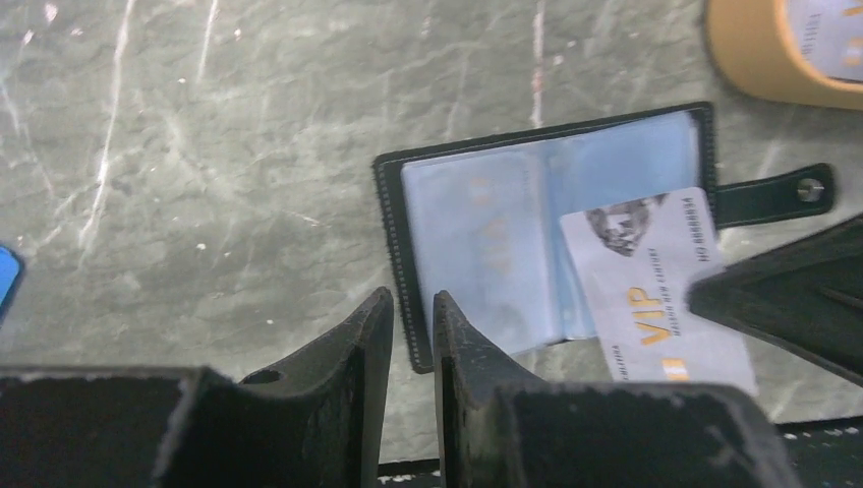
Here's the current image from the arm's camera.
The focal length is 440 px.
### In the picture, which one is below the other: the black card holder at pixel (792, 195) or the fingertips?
the fingertips

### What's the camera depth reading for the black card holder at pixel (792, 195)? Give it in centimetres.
21.1

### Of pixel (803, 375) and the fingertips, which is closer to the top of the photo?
the fingertips

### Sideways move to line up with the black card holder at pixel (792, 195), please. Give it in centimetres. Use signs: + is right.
18.1

